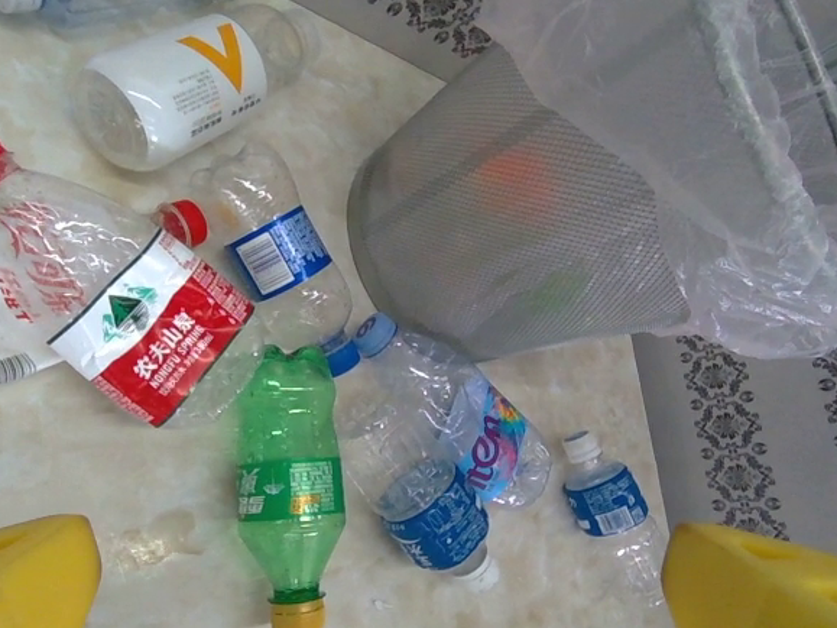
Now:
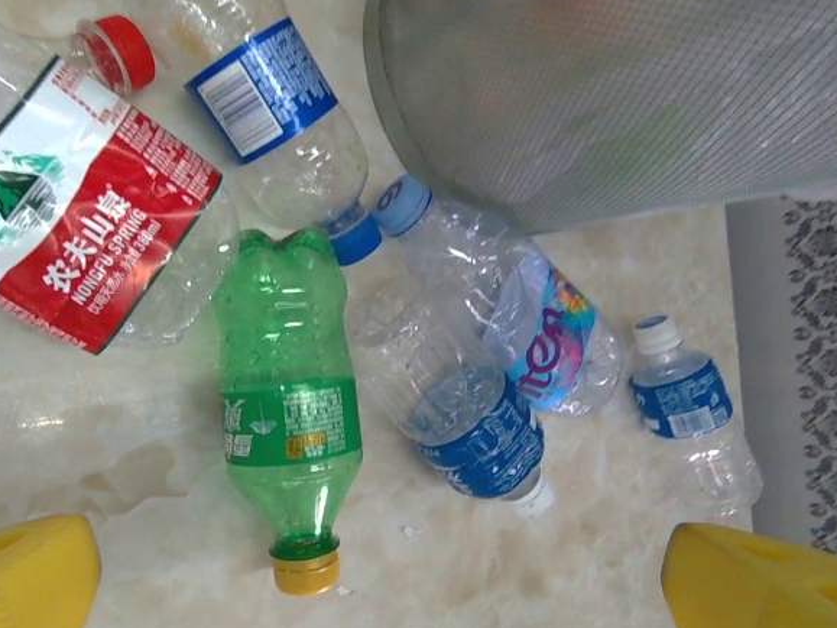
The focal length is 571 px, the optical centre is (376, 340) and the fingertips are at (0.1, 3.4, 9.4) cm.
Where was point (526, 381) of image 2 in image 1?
[473, 474]
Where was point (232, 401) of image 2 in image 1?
[248, 470]
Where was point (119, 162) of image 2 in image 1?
[191, 294]
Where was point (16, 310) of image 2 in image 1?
[111, 390]
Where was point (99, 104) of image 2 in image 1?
[183, 257]
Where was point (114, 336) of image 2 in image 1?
[174, 413]
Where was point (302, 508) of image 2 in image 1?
[298, 559]
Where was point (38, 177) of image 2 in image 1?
[141, 301]
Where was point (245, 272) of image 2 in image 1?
[264, 374]
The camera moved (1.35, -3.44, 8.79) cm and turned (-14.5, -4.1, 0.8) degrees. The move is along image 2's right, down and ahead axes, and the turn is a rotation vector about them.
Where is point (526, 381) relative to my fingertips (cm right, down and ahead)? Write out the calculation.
Match in image 1: (473, 474)
Lens distortion: small
Corrected for the turn = (473, 474) rotated by (14.5, 4.1, -0.8) degrees = (514, 326)
Disparity in y = 326 − 381 = -55 px
Pixels from centre = 326 − 340 = -14 px
Depth = (focal length × move down − pixels from centre × move ahead) / disparity = (571 × (-3.44) − (-14) × 8.79) / (-55) = (-1964.24 − (-123.06)) / (-55) = -1841.18 / (-55) = 33.5 cm
Right of the camera = (x − centre x) × depth / focal length = (526 − 376) × 33.5 / 571 = 8.8 cm
Down from the camera = (y − centre y) × depth / focal length = (381 − 340) × 33.5 / 571 = 2.4 cm
From the fingertips = (right, down, depth) − fingertips = (8.8, 2.4, 33.5) − (0.1, 3.4, 9.4) = (8.7, -1.0, 24.1) cm
Between the fingers? no
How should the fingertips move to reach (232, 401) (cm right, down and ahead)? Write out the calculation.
Match in image 1: (248, 470)
Lens distortion: small
Corrected for the turn = (248, 470) rotated by (14.5, 4.1, -0.8) degrees = (294, 324)
Disparity in y = 324 − 401 = -77 px
Pixels from centre = 324 − 340 = -16 px
Depth = (focal length × move down − pixels from centre × move ahead) / disparity = (571 × (-3.44) − (-16) × 8.79) / (-77) = (-1964.24 − (-140.64)) / (-77) = -1823.6 / (-77) = 23.7 cm
Right of the camera = (x − centre x) × depth / focal length = (232 − 376) × 23.7 / 571 = -6.0 cm
Down from the camera = (y − centre y) × depth / focal length = (401 − 340) × 23.7 / 571 = 2.5 cm
From the fingertips = (right, down, depth) − fingertips = (-6.0, 2.5, 23.7) − (0.1, 3.4, 9.4) = (-6.1, -0.9, 14.3) cm
Between the fingers? no
